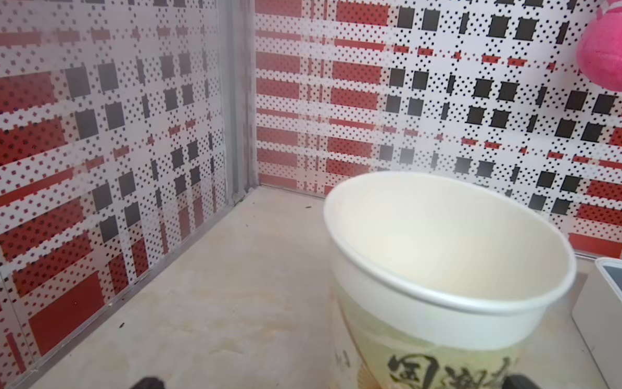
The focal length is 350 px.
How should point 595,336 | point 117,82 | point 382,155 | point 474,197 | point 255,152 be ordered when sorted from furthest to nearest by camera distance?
point 255,152 → point 382,155 → point 117,82 → point 595,336 → point 474,197

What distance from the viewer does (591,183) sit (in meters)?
0.45

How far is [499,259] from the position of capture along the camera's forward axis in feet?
0.48

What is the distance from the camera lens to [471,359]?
10.3 centimetres

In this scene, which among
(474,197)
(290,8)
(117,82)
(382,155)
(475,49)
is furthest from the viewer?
(382,155)

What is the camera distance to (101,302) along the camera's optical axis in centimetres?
38.1

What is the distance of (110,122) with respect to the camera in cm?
34.7

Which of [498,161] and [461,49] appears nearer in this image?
[461,49]

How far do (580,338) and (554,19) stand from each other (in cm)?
32.5

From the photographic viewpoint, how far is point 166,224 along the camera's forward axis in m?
0.46

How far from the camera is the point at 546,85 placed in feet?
1.37

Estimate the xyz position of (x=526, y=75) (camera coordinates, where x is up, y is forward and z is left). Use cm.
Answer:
(13.8, 42.1, -26.9)

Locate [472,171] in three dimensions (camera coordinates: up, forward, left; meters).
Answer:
(0.031, 0.489, -0.232)

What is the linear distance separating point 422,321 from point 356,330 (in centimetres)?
2.6

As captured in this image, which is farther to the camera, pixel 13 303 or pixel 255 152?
pixel 255 152

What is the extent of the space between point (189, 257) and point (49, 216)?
127mm

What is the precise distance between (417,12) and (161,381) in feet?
1.49

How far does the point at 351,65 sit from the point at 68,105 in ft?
1.07

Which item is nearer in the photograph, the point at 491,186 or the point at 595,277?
the point at 595,277

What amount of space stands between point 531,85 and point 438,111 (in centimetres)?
11.4

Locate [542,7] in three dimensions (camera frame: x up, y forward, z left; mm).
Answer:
(201, 387, -266)

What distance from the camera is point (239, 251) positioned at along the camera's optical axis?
1.309 ft

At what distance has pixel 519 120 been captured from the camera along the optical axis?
0.44 metres
